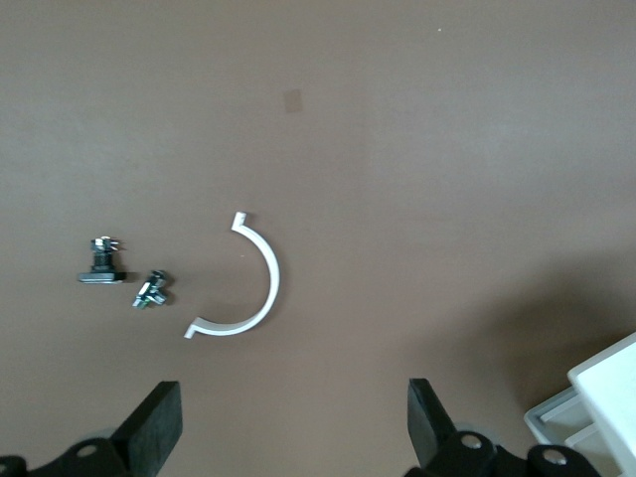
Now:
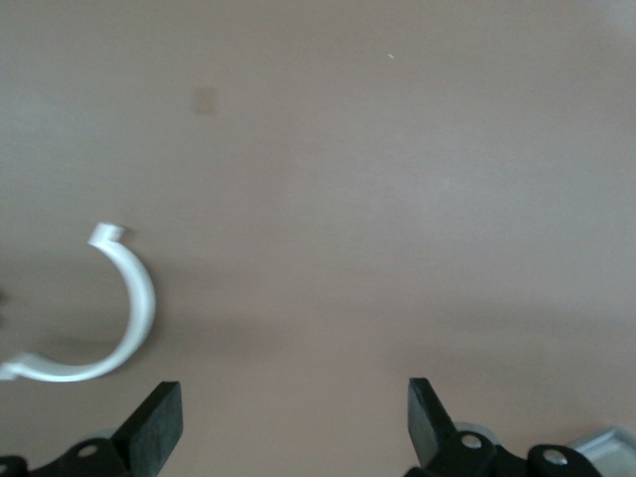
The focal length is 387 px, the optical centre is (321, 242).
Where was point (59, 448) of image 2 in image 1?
[231, 385]
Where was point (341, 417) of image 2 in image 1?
[441, 339]
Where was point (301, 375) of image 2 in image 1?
[404, 308]
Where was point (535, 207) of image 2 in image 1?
[590, 135]
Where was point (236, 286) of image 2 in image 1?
[341, 245]
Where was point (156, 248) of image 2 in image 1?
[275, 225]
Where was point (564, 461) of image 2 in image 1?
on the gripper
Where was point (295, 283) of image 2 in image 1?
[388, 235]
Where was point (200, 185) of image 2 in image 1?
[300, 169]
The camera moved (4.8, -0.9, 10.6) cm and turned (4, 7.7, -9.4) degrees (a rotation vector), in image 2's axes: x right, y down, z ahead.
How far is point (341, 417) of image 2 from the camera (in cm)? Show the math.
Match in image 1: (441, 339)
Lens distortion: small
With the camera's turn undone = (441, 339) rotated by (-4, -7.7, 9.4) degrees = (369, 379)
Disparity in y = 379 - 417 = -38 px
Pixels from centre = 379 - 242 = 137 px
Depth = (focal length · move down - pixels from centre · move ahead) / disparity = (387 · (-0.9) - 137 · 10.6) / (-38) = (-348.3 - 1452.2) / (-38) = -1800.5 / (-38) = 47.4 cm
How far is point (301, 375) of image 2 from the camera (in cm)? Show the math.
Match in image 1: (404, 308)
Lens distortion: small
With the camera's turn undone = (404, 308) rotated by (-4, -7.7, 9.4) degrees = (338, 343)
Disparity in x = 338 - 301 = 37 px
Pixels from centre = 338 - 321 = 17 px
Depth = (focal length · move right - pixels from centre · move ahead) / disparity = (387 · 4.8 - 17 · 10.6) / 37 = (1857.6 - 180.2) / 37 = 1677.4 / 37 = 45.3 cm
